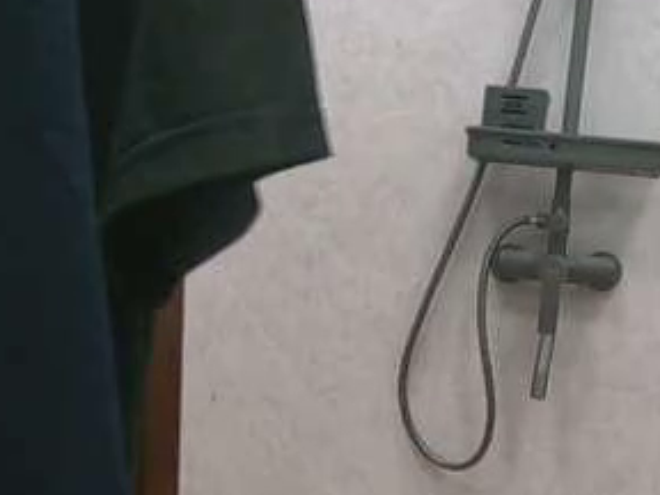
Question: How far away does point (221, 26) sit from the point where this was shot?
1. 0.8 m 2. 0.4 m 3. 1.6 m
Answer: 2.

Question: Would point (626, 76) be farther from the viewpoint than point (92, 205)?
1. Yes 2. No
Answer: 1.

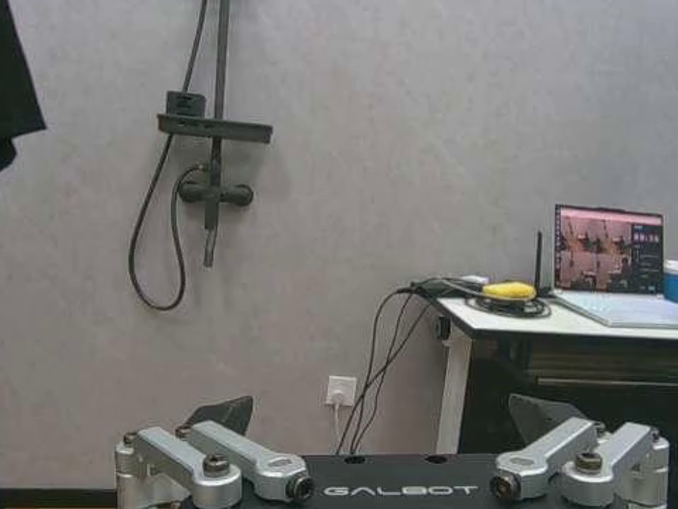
Question: How far away does point (269, 21) sit from the point where this was shot?
1. 3.1 m 2. 6.7 m 3. 1.5 m 4. 14.2 m
Answer: 3.

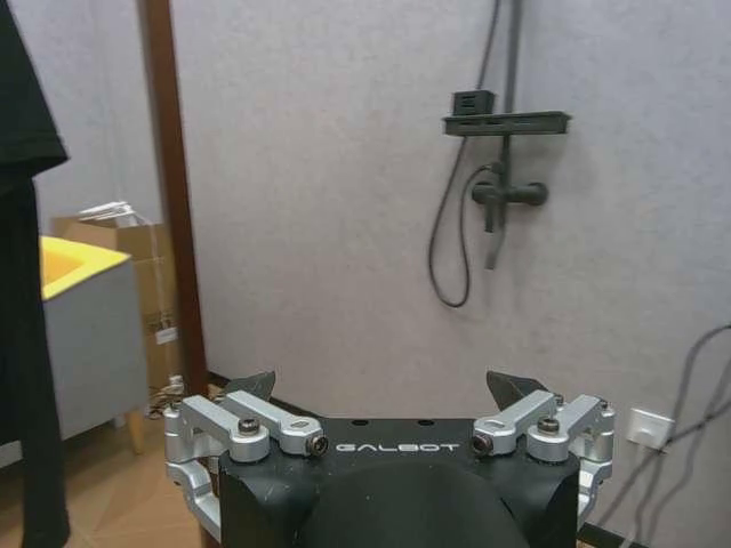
Question: How far away does the knob-topped post at (173, 171) sit from the point where this was shot?
1. 0.7 m 2. 1.2 m
Answer: 1.

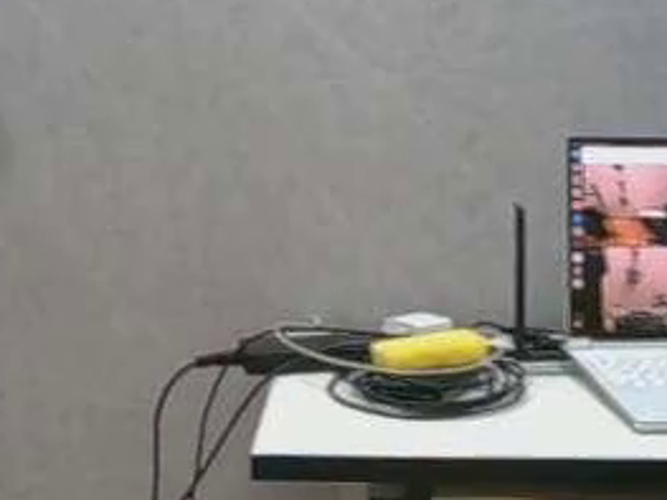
Question: How far away does the counter at (660, 432) sit from the point where this was shot?
1. 0.9 m 2. 0.5 m
Answer: 1.

